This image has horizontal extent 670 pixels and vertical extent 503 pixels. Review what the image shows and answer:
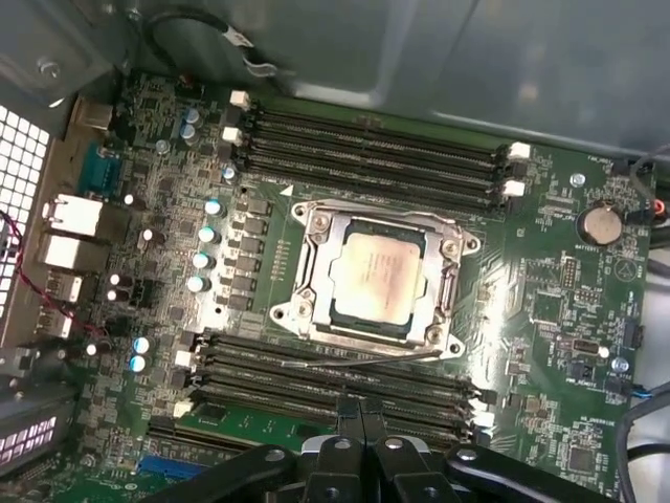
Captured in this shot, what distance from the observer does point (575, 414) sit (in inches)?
8.44

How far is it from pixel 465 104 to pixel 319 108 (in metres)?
0.077

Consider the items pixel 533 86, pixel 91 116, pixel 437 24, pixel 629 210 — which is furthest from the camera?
pixel 629 210

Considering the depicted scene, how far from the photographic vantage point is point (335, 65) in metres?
0.202

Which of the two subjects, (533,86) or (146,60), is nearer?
(533,86)

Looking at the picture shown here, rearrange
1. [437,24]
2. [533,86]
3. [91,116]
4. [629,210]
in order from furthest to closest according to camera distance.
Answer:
[629,210] > [91,116] > [533,86] > [437,24]

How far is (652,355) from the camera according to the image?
0.231 meters

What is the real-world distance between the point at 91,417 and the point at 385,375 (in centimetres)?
15.5

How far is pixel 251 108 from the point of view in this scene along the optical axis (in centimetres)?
21.9

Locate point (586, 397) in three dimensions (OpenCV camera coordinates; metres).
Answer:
(0.133, 0.074, 0.215)

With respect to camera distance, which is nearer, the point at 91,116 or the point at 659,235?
the point at 91,116

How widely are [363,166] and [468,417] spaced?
0.456ft

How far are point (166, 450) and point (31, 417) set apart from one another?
6.3cm

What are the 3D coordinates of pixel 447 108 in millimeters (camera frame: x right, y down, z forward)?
(60, -77, 216)

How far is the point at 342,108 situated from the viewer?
23.0cm

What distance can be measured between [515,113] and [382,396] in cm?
15.9

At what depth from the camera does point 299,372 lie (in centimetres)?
21.5

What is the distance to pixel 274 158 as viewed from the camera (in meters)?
0.228

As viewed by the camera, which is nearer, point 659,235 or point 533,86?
point 533,86

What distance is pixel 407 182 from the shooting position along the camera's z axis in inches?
8.86

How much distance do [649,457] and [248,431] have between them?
0.709 feet

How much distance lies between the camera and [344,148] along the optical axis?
0.738ft

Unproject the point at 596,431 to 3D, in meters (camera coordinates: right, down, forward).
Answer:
(0.137, 0.091, 0.214)
